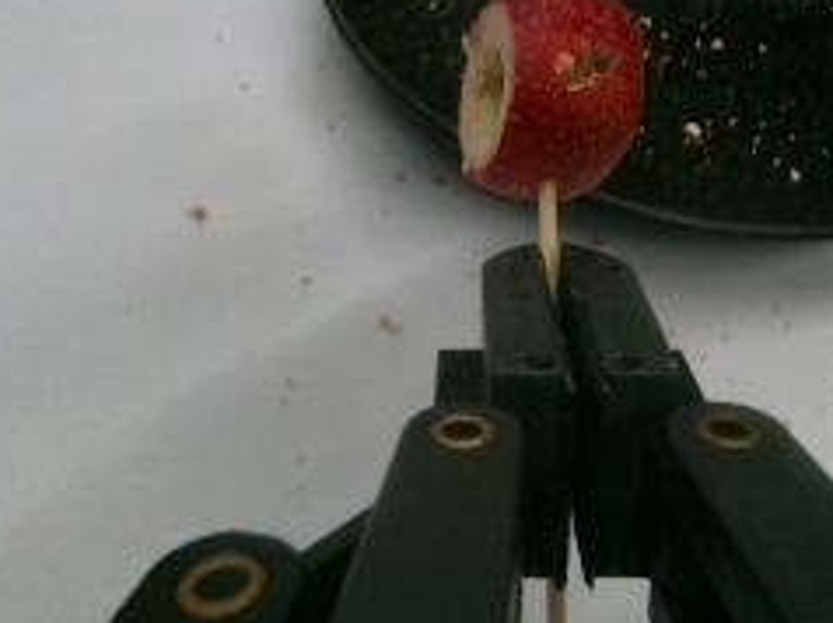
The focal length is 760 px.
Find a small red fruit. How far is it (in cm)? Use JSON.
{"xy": [551, 43], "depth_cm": 8.4}
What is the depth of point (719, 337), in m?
0.176
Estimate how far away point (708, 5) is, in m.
0.251
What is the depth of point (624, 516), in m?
0.076
